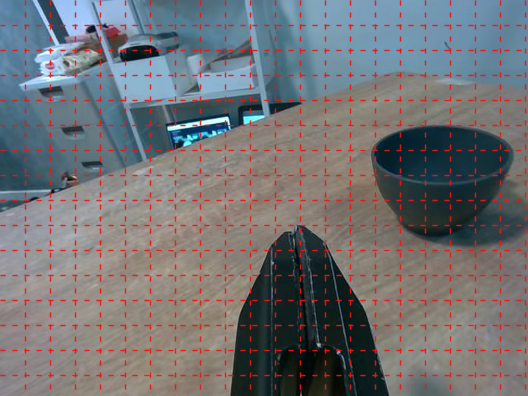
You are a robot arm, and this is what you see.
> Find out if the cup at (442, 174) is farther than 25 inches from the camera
nope
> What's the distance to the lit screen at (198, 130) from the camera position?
54.3 inches
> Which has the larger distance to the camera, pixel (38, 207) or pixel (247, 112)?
pixel (247, 112)
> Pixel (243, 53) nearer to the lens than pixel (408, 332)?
nope
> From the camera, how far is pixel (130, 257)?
12.6 inches
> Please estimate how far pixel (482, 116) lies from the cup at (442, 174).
7.8 inches
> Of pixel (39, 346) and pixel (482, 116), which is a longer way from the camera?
pixel (482, 116)
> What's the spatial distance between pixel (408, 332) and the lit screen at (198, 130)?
50.5 inches
